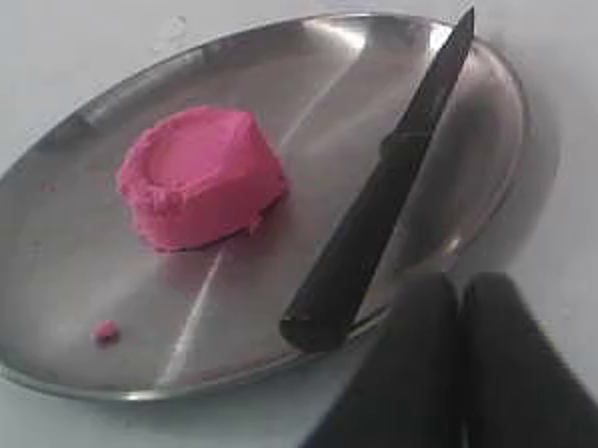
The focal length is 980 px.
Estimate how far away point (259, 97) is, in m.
0.535
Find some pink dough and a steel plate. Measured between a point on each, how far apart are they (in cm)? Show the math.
Pink dough: at (203, 177), depth ≈ 42.5 cm
Steel plate: at (43, 249), depth ≈ 46.0 cm
Difference in the image plane ≈ 9.0 cm
Depth difference = 46.0 - 42.5 = 3.5 cm
Distance = sqrt(difference in the image plane^2 + depth difference^2) = sqrt(9.0^2 + 3.5^2) = 9.7 cm
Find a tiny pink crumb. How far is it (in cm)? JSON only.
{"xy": [103, 333], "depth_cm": 39.6}
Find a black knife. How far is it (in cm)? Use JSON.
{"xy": [381, 187], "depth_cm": 39.2}
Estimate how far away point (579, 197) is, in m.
0.401
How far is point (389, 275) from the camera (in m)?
0.387
